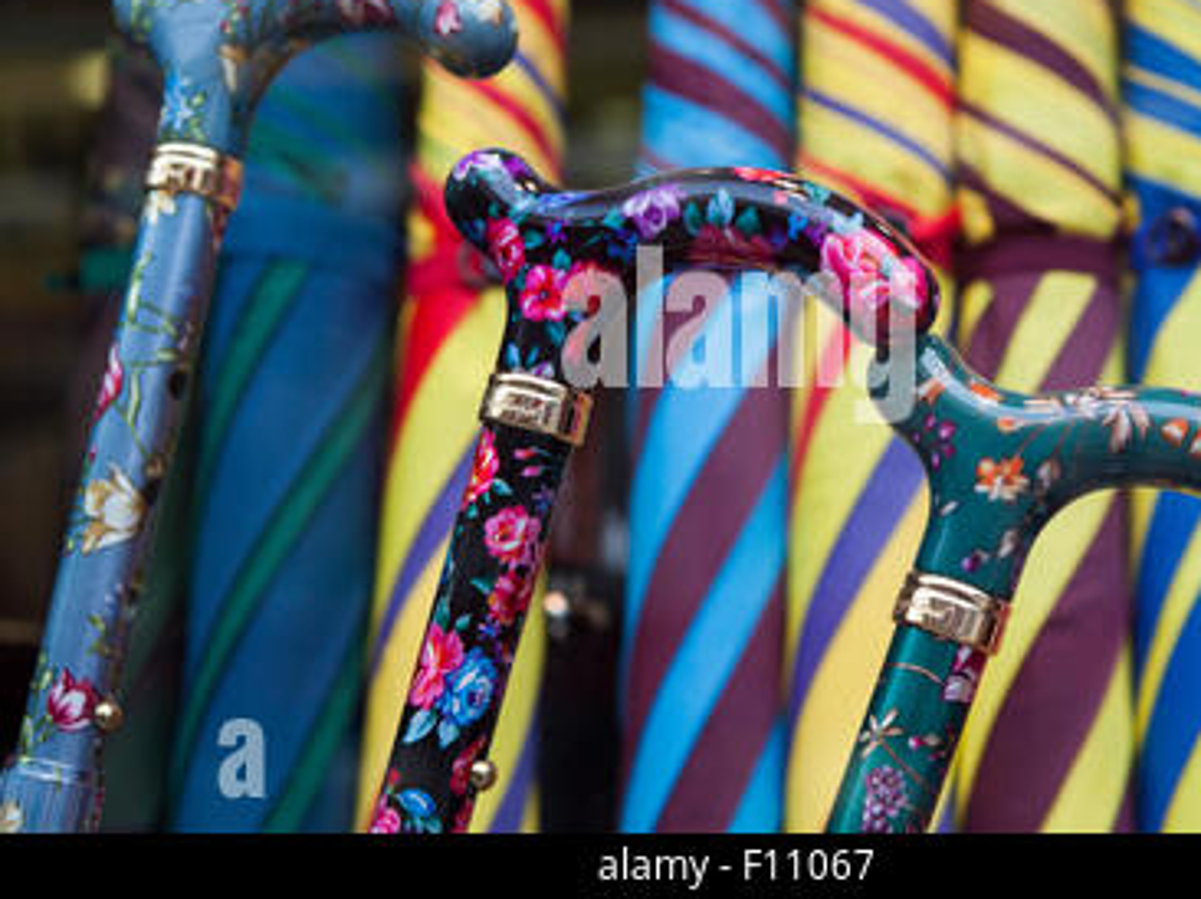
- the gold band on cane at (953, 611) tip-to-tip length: 27 millimeters
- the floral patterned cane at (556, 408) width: 123 millimeters
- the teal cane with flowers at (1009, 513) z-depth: 620 millimeters
